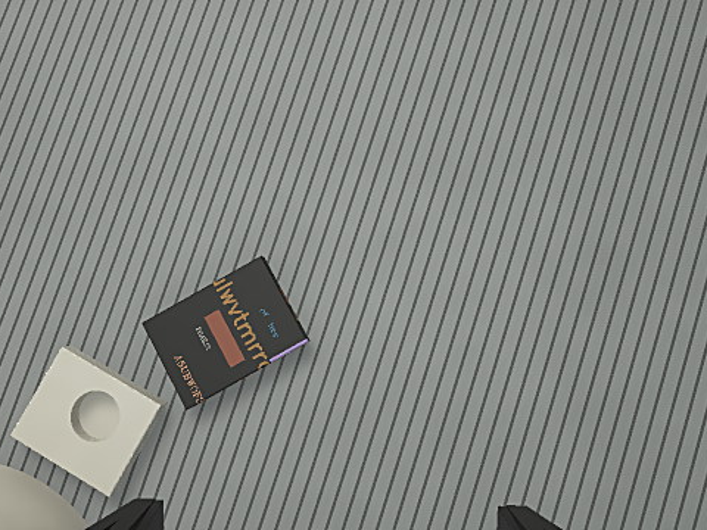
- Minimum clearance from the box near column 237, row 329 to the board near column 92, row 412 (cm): 1.0 centimeters
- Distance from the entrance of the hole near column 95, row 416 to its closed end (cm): 0.8 centimeters
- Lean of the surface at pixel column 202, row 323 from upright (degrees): 90 deg
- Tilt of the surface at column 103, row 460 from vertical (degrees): 90 deg
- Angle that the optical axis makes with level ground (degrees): 84 deg
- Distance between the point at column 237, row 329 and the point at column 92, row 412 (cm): 9.3 centimeters
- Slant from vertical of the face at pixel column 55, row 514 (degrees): 3 deg
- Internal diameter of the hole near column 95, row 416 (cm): 2.7 centimeters
